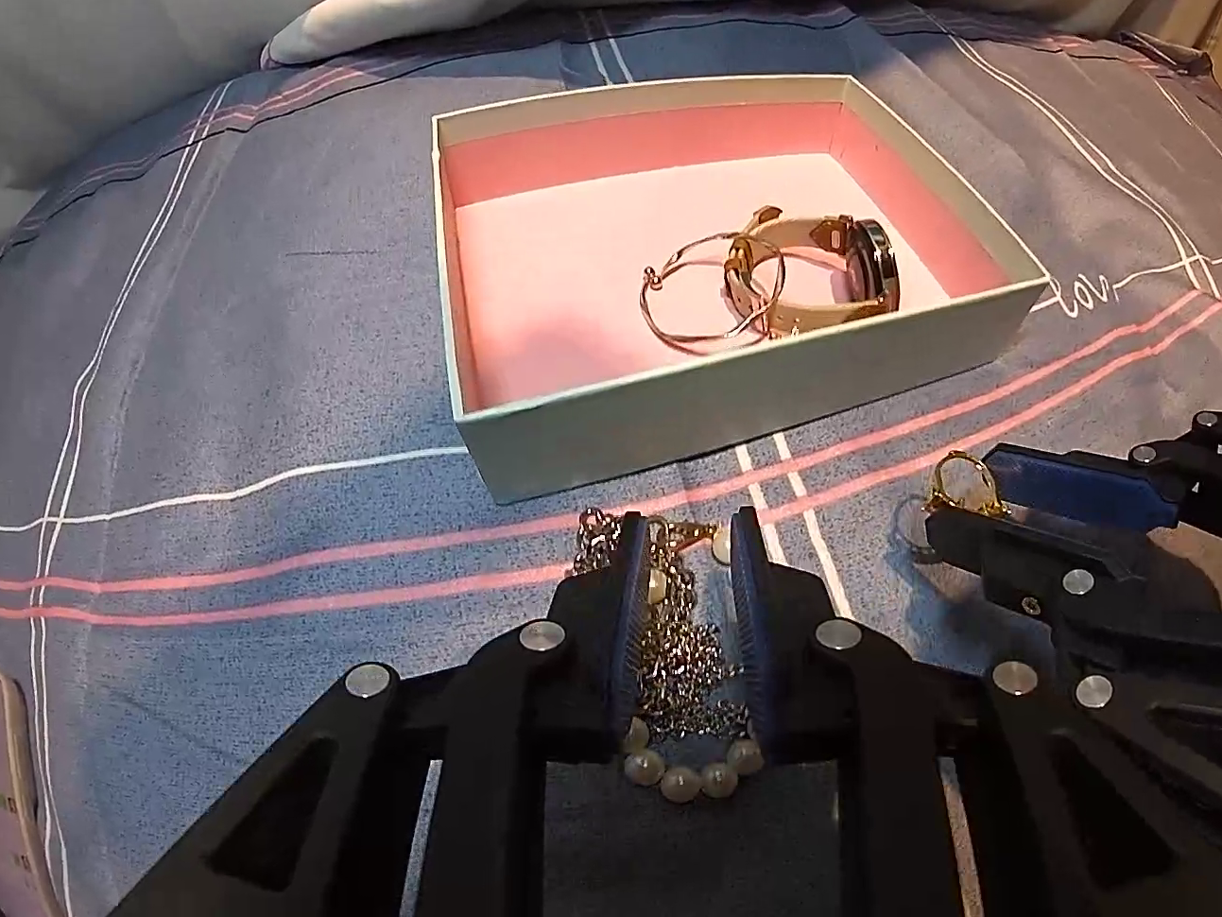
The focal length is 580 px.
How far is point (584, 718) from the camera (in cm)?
6.5
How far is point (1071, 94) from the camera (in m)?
0.38
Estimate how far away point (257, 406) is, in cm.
17.0
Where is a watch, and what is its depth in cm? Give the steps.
Pixel: (863, 242)
Edge pixels: (725, 283), (891, 245)
Size in the image = √((891 − 725)² + (283 − 245)²) = 170 px
Real size ≈ 6.1 cm
Distance = focal length × real size / size in the image = 580 × 6.1 / 170 = 20.8 cm
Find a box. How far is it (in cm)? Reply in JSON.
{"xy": [575, 191], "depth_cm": 24.9}
